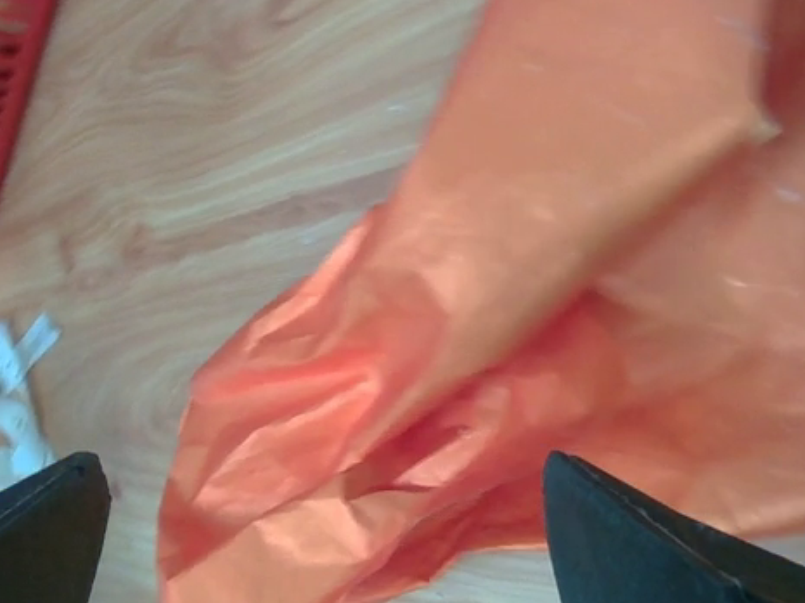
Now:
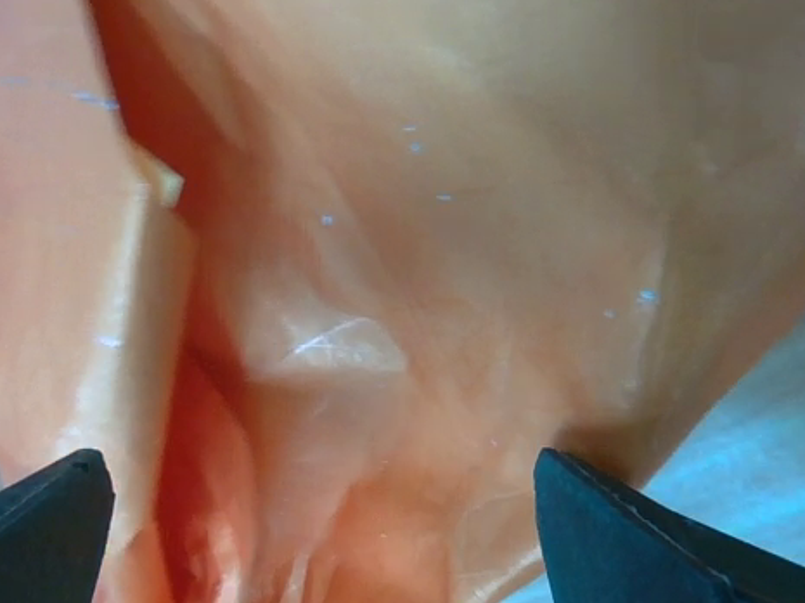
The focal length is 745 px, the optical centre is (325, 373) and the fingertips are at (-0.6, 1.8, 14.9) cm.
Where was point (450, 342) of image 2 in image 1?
out of view
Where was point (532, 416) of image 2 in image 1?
out of view
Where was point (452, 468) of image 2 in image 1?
[724, 430]
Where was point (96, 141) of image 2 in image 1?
[719, 63]
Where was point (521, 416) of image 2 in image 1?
out of view
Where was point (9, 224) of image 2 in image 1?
[552, 80]
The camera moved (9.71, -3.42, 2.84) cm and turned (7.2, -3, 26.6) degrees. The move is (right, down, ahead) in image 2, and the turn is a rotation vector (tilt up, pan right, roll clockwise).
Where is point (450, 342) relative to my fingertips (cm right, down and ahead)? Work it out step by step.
Same point in image 1: out of view, so can't triangulate
Estimated depth ~ 15.8 cm
Right of the camera = (x - centre x) * depth / focal length = (450 - 325) * 15.8 / 745 = 2.7 cm
Down from the camera = (y - centre y) * depth / focal length = (342 - 373) * 15.8 / 745 = -0.7 cm
Offset = (right, down, depth) - fingertips = (2.7, -0.7, 15.8) - (-0.6, 1.8, 14.9) = (3.3, -2.5, 0.9) cm
Would closing now pinch that exact spot? no
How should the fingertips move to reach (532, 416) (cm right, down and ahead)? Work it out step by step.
Same point in image 1: out of view, so can't triangulate
Estimated depth ~ 15.4 cm
Right of the camera = (x - centre x) * depth / focal length = (532 - 325) * 15.4 / 745 = 4.3 cm
Down from the camera = (y - centre y) * depth / focal length = (416 - 373) * 15.4 / 745 = 0.9 cm
Offset = (right, down, depth) - fingertips = (4.3, 0.9, 15.4) - (-0.6, 1.8, 14.9) = (4.9, -0.9, 0.5) cm
Would closing now pinch that exact spot? maybe
